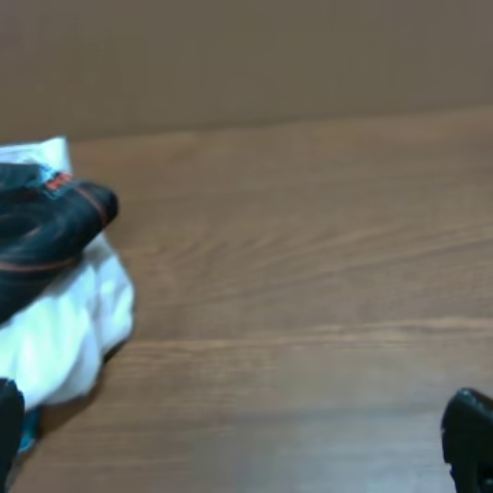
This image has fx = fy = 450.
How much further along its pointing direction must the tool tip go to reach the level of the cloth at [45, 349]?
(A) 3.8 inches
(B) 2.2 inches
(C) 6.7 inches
(C) 6.7 inches
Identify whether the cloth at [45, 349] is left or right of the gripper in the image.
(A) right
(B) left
(B) left
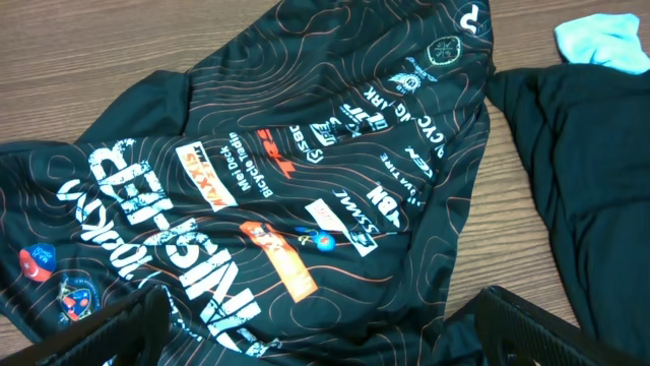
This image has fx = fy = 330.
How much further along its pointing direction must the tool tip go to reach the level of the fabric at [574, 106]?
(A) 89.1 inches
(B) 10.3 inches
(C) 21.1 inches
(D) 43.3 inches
(B) 10.3 inches
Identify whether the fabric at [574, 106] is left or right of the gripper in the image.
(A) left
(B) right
(B) right
